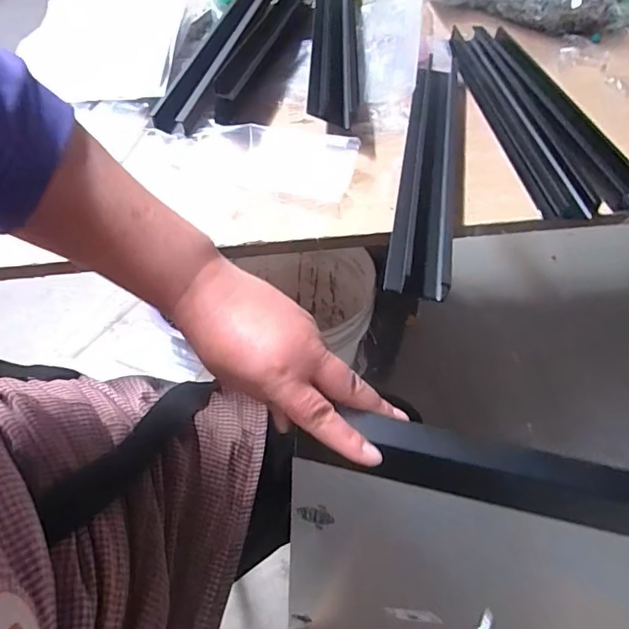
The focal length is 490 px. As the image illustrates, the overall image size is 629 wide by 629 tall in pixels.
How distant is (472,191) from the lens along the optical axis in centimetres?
48.4

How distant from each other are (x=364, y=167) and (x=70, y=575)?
0.411 meters

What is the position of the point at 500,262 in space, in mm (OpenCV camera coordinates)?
(651, -182, 1728)

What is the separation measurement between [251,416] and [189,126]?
1.011 ft

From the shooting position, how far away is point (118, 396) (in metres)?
0.427

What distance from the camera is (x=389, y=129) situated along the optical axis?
55.1 centimetres

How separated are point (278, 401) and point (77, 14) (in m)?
0.787

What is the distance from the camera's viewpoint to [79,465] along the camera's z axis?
330mm

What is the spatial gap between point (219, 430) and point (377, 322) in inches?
21.53

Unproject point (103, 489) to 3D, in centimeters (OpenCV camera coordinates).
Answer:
(-13.8, 11.5, 32.3)

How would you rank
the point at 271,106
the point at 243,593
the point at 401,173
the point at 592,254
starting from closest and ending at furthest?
the point at 401,173
the point at 271,106
the point at 243,593
the point at 592,254

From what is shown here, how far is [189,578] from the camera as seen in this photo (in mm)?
374

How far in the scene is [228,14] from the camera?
66.5cm

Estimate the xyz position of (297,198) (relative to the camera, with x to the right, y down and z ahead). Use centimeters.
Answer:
(-1.6, -10.9, 46.4)

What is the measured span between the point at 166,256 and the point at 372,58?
1.598 ft

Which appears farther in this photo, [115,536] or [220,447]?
[220,447]

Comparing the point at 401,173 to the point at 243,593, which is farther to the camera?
the point at 243,593

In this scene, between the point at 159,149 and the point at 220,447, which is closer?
the point at 220,447

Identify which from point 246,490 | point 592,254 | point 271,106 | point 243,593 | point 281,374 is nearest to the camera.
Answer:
point 281,374

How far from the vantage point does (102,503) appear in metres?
0.314

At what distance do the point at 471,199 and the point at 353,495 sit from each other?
32.53 inches

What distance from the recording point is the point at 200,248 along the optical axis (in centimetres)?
31.4

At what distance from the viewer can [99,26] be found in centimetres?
79.4
